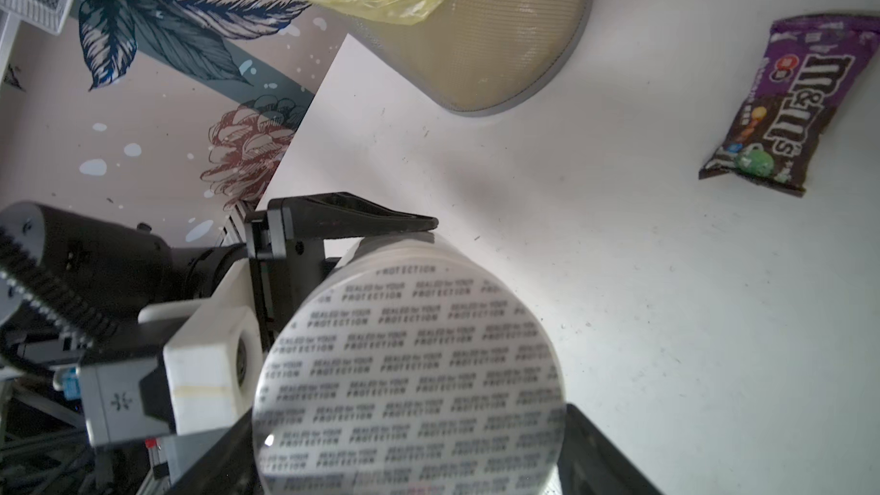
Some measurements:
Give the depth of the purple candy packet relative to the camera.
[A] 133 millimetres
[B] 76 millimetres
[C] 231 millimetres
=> C
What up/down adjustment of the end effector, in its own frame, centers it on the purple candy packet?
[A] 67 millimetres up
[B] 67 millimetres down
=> A
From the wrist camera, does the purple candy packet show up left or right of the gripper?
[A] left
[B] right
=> B
